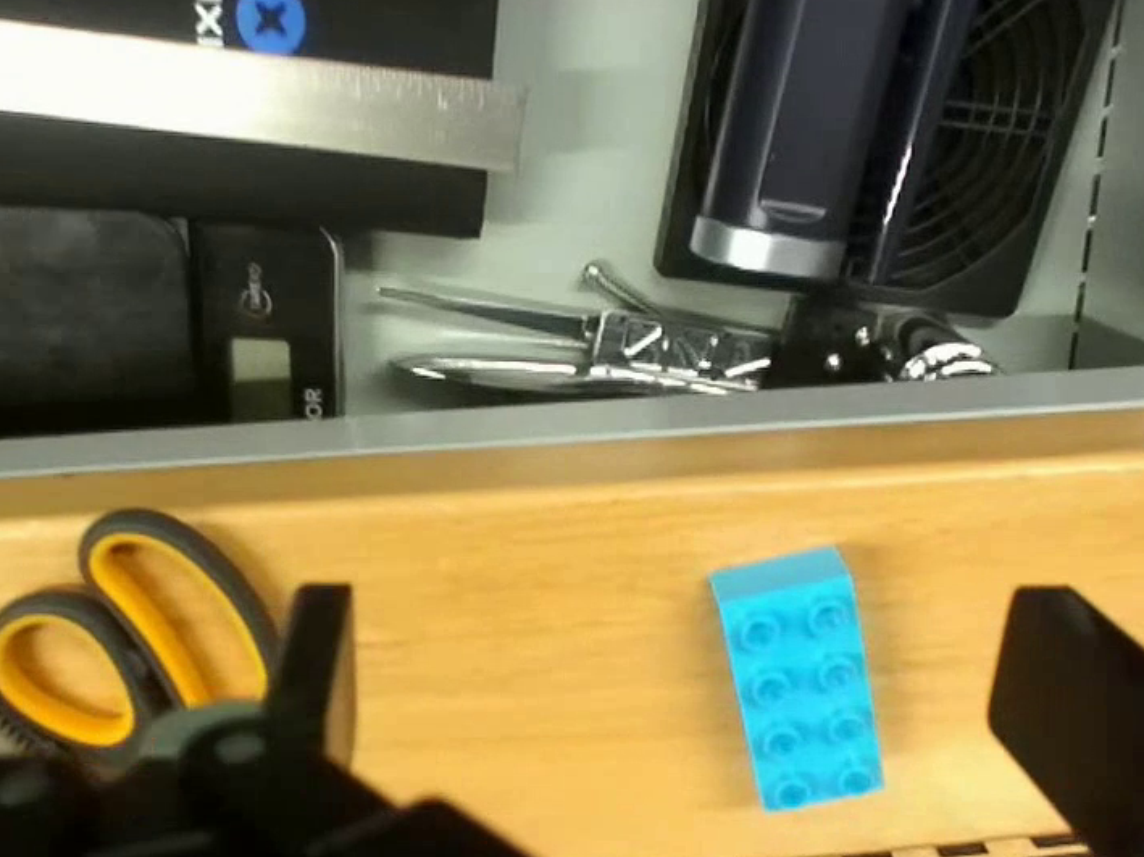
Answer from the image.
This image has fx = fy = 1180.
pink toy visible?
nope
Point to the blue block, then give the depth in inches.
[797, 678], 12in
